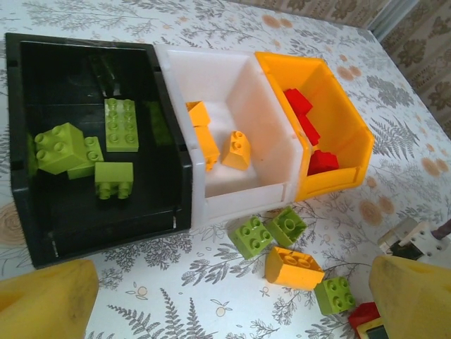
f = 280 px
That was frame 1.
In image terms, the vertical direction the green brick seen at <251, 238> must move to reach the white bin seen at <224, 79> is up.
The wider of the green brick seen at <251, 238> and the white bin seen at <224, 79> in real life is the white bin.
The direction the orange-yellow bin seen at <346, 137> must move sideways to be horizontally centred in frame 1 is left.
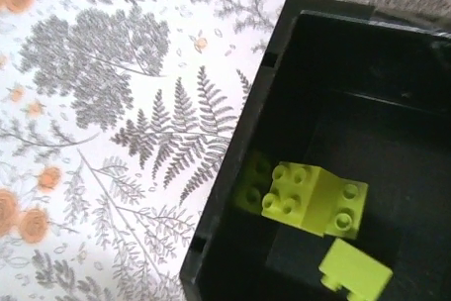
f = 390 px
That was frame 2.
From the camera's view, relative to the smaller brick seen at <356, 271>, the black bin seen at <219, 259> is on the left.
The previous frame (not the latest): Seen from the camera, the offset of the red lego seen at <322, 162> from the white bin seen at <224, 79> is 0.126 metres to the right, 0.102 metres down and 0.009 metres forward.
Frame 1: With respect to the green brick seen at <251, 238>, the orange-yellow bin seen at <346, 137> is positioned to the right in the frame.
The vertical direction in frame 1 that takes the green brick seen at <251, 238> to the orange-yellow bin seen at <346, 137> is up.
